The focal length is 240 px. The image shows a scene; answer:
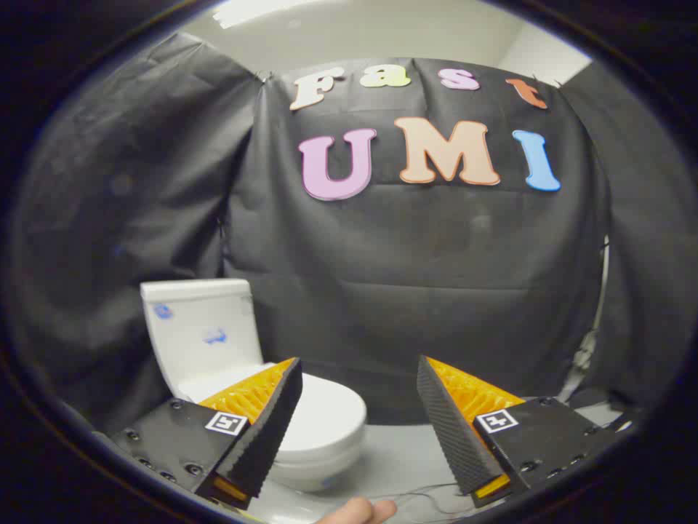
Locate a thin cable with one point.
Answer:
(424,495)

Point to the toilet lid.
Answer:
(326, 411)

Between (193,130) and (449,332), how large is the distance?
4.488 ft

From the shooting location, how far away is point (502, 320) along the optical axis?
617mm

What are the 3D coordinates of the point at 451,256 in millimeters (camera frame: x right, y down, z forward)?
(311, -21, 678)

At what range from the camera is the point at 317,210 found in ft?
2.698

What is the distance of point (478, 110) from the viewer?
25.06 inches

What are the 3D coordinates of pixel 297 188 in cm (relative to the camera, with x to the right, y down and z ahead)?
(-20.0, -31.8, 85.3)

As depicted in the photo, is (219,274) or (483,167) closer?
(483,167)

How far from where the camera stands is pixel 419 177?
0.701 m

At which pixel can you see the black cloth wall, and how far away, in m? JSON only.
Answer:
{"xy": [417, 291], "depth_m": 0.707}

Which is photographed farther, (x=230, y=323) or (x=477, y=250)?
(x=477, y=250)

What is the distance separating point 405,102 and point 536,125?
0.553 metres

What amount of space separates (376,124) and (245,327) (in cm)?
91.6

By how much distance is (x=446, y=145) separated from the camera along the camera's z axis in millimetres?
672

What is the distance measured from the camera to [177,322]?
460mm

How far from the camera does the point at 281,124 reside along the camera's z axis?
0.919 m

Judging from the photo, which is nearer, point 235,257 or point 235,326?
point 235,326

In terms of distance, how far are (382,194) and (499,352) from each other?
718mm

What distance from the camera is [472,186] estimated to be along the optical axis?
2.161 ft

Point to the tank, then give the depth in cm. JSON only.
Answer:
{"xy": [203, 330], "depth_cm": 51.3}
